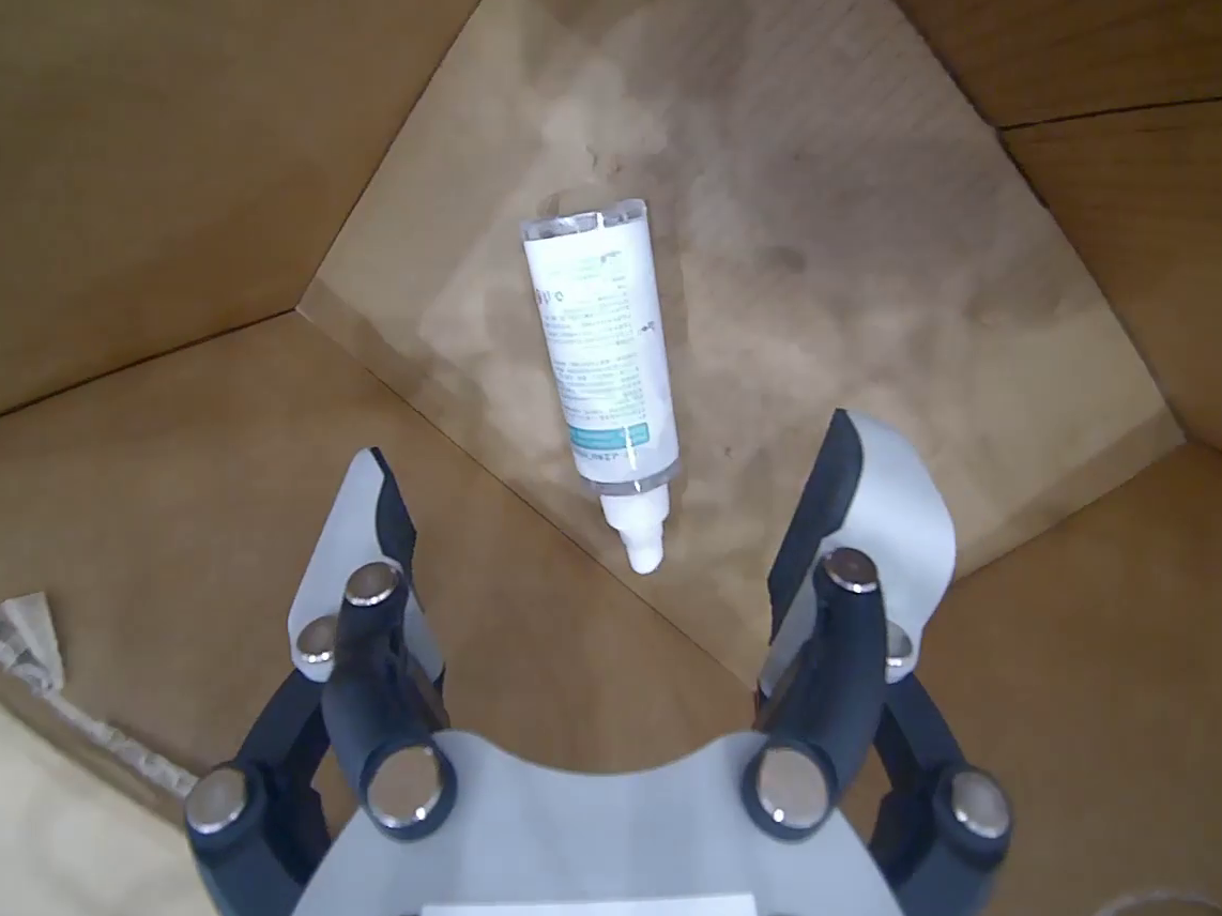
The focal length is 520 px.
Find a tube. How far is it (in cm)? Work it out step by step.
Location: (598, 349)
Endpoints: (560, 399), (669, 380)
Span in pixels = sqrt((669 - 560)**2 + (399 - 380)**2) = 111 px
True span ~ 3.8 cm
Depth = focal length * true span / span in pixels = 520 * 3.8 / 111 = 17.8 cm
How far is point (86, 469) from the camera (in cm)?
12.0
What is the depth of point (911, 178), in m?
0.16
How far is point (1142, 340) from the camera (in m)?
0.16
